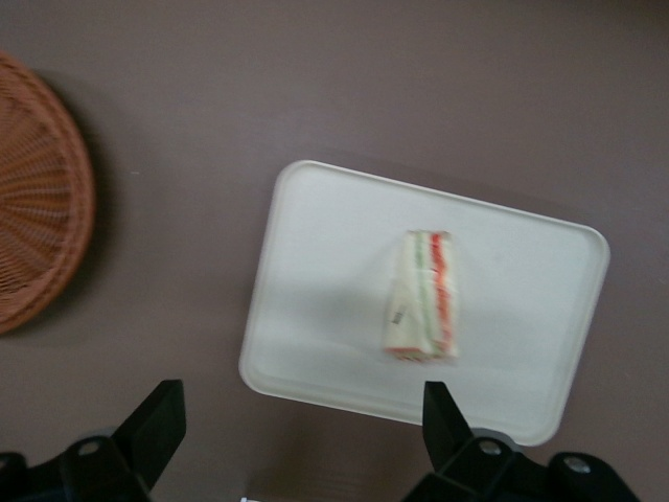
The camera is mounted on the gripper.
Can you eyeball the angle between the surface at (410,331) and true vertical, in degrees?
50
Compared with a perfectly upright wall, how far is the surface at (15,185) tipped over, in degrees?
89
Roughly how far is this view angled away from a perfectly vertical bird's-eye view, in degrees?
6
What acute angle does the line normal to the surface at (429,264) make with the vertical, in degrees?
15
